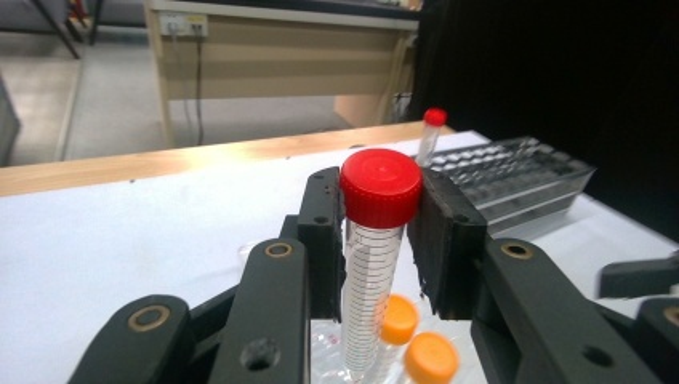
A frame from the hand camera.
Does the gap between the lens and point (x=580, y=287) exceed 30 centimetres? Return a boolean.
true
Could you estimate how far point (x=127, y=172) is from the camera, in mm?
I'd estimate 453 millimetres.
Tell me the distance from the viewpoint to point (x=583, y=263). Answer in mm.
The camera is 401 millimetres from point (x=583, y=263).
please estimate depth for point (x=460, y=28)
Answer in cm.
The camera is 139.0 centimetres from point (x=460, y=28).
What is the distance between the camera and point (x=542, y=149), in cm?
Point (x=542, y=149) sits about 47.7 centimetres away.
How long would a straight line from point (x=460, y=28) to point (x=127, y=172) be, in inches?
Straight line: 53.8 inches.
